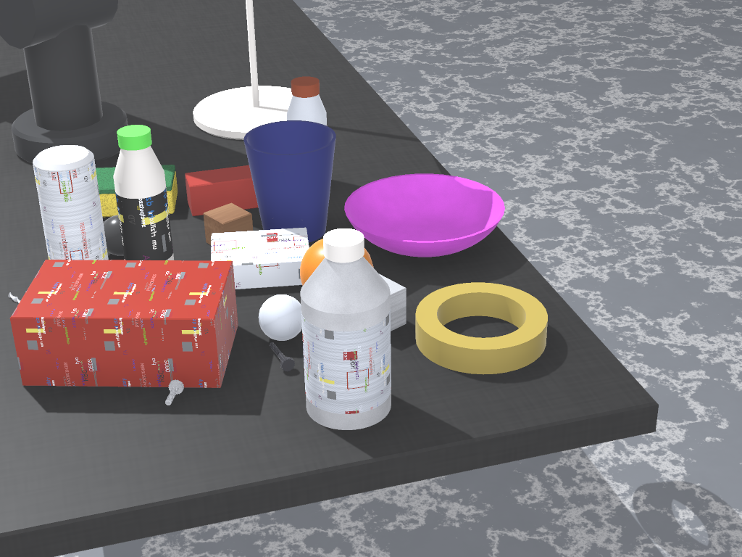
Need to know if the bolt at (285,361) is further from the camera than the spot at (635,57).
Nope.
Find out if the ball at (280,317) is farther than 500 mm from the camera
Yep.
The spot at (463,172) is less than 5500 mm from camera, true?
Yep.
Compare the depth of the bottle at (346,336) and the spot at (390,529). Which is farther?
The spot at (390,529).
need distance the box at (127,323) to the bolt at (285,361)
Approx. 132 mm.
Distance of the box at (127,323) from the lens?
Approx. 935 mm.
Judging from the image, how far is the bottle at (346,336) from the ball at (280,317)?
Approx. 144 mm.
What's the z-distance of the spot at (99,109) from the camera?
Approx. 1392 mm.
